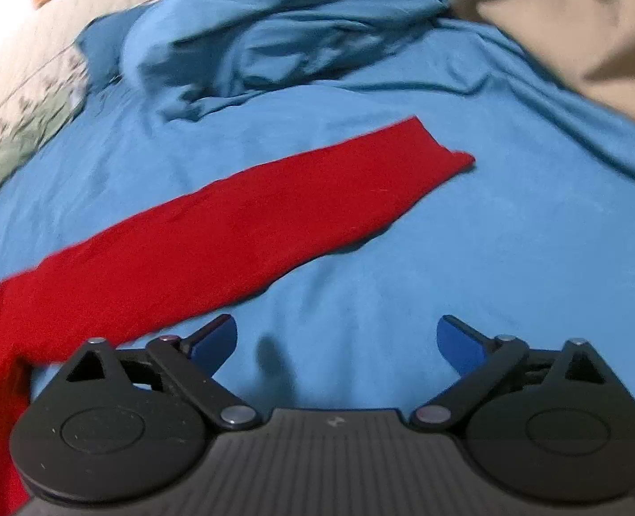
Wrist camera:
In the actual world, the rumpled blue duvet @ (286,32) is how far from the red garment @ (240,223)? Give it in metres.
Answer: 0.292 m
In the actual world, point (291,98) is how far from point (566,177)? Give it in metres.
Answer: 0.311 m
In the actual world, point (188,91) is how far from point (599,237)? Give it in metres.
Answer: 0.484 m
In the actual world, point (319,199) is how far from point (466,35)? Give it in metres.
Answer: 0.427 m
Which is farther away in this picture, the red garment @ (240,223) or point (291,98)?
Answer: point (291,98)
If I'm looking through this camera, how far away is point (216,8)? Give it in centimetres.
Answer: 33.1 cm
